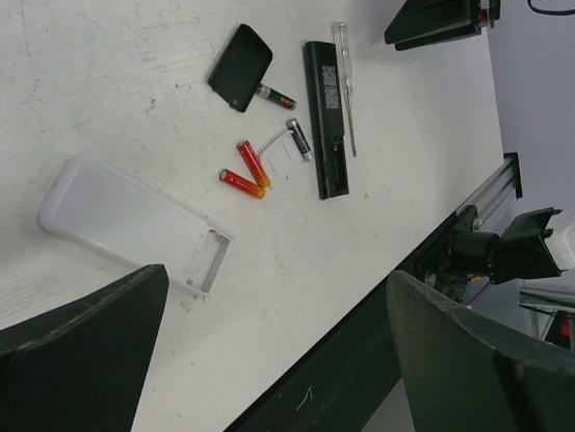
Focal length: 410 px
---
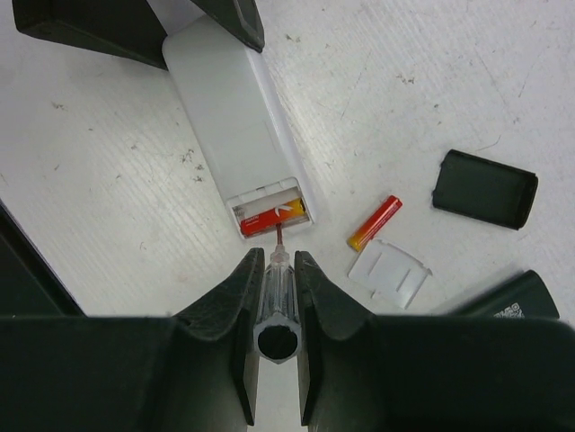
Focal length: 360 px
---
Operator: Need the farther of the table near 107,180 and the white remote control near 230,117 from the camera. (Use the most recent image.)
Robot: the table
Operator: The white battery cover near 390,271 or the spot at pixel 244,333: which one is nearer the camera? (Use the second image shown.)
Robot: the spot at pixel 244,333
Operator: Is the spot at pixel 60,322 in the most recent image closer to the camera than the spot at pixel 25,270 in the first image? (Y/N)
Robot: Y
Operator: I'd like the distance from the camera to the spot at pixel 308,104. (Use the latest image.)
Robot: 231 mm
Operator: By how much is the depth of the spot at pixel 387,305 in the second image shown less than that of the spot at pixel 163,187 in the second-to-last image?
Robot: 57 mm
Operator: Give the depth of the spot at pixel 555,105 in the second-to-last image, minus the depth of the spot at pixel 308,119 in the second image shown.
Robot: 470 mm
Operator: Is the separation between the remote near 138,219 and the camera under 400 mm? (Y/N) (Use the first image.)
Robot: Y
